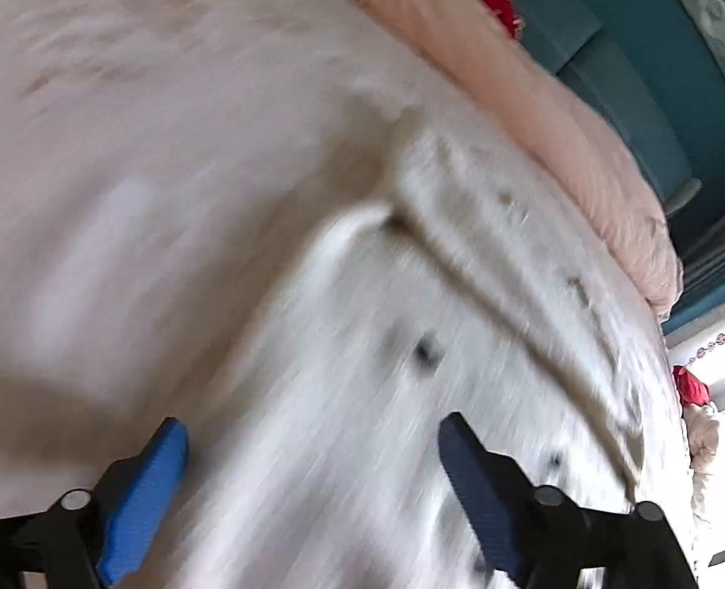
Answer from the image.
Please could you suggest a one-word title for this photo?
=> Bedding
Could you estimate how far the spot at pixel column 480, row 272 is from the camera?
=> 32.6 cm
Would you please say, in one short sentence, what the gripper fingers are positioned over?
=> The gripper fingers are over a rumpled, pale fabric surface.
distance camera the spot at pixel column 424, row 365
=> 21.8 cm
Between the peach duvet roll located at column 503, row 73 and the spot located at column 59, row 187, what's the distance?
=> 99.4 cm
Determine whether the spot located at column 59, row 187 is located at a distance greater than 20 cm from the camera. (Y/N)
=> N
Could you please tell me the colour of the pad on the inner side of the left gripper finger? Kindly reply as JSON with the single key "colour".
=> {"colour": "blue"}
